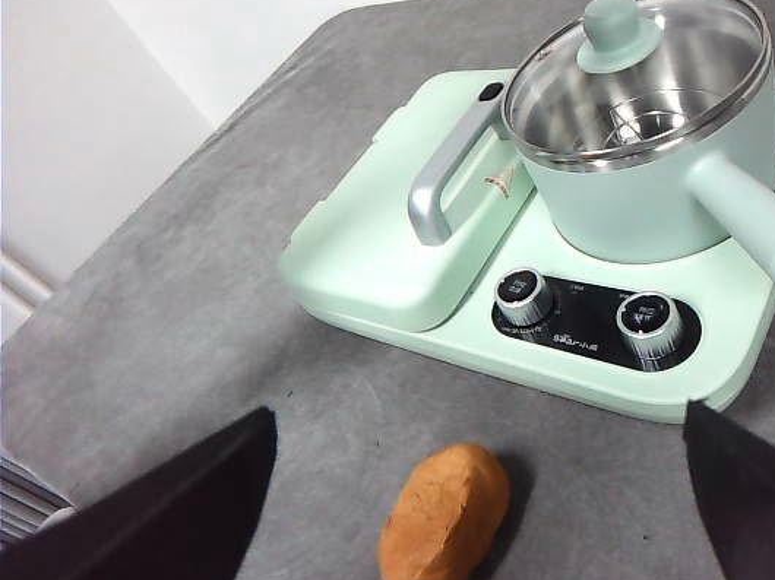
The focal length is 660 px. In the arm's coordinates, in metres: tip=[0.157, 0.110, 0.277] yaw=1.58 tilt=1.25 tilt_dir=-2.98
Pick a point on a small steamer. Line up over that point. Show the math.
Small steamer: at (658, 168)
Going straight down, the gripper lands: below the image
Error right in the image: about 0.049 m
Error up in the image: about 0.226 m
Image right, in the arm's axes = (cos(yaw), sin(yaw)) = (cos(1.58), sin(1.58)) = (-0.009, 1.000)
Image up, in the arm's axes = (-sin(yaw), cos(yaw)) = (-1.000, -0.009)
Move = error right * image right + error up * image up = 0.049 * (-0.009, 1.000) + 0.226 * (-1.000, -0.009) = (-0.226, 0.047) m
Goal = tip + move = (0.157, 0.110) + (-0.226, 0.047) = (-0.069, 0.157) m
Length of the move = sqrt((-0.226)^2 + 0.047^2) = 0.231 m
Lined up already (within 0.02 m)? 0.231 >= 0.02, so no
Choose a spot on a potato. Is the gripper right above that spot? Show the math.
Potato: at (445, 525)
Going straight down, the gripper lands: below the image
Error right in the image: about -0.117 m
Error up in the image: about 0.103 m
Image right, in the arm's axes = (cos(yaw), sin(yaw)) = (cos(1.58), sin(1.58)) = (-0.009, 1.000)
Image up, in the arm's axes = (-sin(yaw), cos(yaw)) = (-1.000, -0.009)
Move = error right * image right + error up * image up = -0.117 * (-0.009, 1.000) + 0.103 * (-1.000, -0.009) = (-0.102, -0.118) m
Goal = tip + move = (0.157, 0.110) + (-0.102, -0.118) = (0.055, -0.008) m
Length of the move = sqrt((-0.102)^2 + (-0.118)^2) = 0.156 m
Lined up (within 0.02 m)? 0.156 >= 0.02, so no
